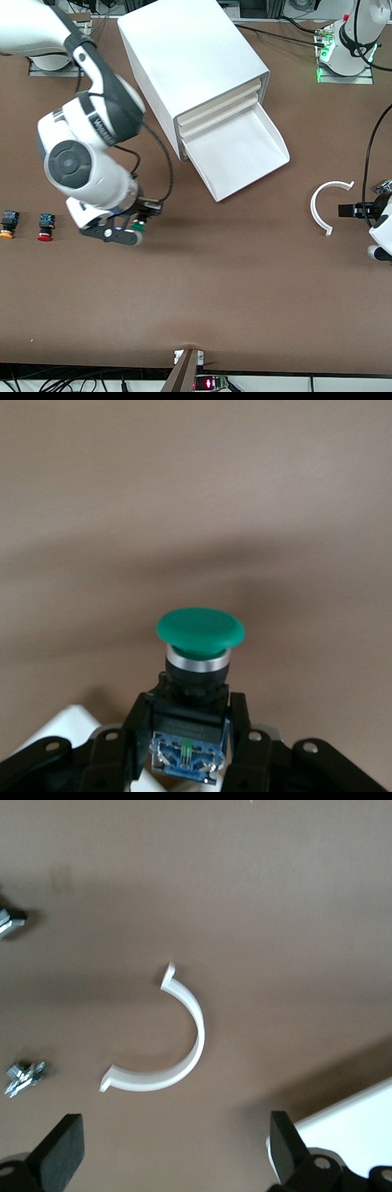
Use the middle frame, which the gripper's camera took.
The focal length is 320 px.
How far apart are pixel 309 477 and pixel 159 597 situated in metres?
0.21

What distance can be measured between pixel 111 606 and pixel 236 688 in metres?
0.19

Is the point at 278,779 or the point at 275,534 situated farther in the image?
the point at 275,534

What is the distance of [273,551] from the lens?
0.35 m

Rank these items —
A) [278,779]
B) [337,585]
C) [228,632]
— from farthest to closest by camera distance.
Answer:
1. [337,585]
2. [228,632]
3. [278,779]

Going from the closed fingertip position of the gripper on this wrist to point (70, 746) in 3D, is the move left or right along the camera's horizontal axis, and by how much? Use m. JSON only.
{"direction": "left", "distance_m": 0.044}

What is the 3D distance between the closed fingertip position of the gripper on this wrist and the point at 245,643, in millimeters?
223

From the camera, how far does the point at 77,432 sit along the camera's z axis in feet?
1.16

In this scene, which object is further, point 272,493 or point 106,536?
point 106,536

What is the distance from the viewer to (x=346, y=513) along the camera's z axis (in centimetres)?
32.3

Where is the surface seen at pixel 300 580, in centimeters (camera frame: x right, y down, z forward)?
(11.7, -1.7, 34.8)

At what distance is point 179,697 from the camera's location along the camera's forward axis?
143 millimetres

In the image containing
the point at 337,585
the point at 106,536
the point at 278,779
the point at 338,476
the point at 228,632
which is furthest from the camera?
the point at 106,536

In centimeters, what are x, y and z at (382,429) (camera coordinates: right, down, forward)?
(18.3, -16.4, 29.8)

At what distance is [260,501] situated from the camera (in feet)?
1.10

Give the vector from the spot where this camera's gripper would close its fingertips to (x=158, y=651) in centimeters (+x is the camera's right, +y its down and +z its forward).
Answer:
(-4.5, 0.9, 23.7)

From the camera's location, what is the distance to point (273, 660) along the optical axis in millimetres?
377

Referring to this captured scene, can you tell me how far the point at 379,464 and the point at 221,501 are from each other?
0.539 ft

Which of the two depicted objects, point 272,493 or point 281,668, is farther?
point 281,668

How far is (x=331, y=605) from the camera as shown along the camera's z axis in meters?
0.35

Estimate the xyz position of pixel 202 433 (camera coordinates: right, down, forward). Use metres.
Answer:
(0.007, -0.170, 0.330)

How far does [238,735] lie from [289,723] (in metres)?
0.31

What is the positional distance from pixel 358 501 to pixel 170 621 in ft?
0.89

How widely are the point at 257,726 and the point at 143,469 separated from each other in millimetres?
306

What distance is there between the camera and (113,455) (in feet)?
1.15

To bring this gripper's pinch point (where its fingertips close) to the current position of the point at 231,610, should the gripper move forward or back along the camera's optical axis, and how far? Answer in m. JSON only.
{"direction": "forward", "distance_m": 0.207}

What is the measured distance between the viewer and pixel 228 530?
34.9 centimetres
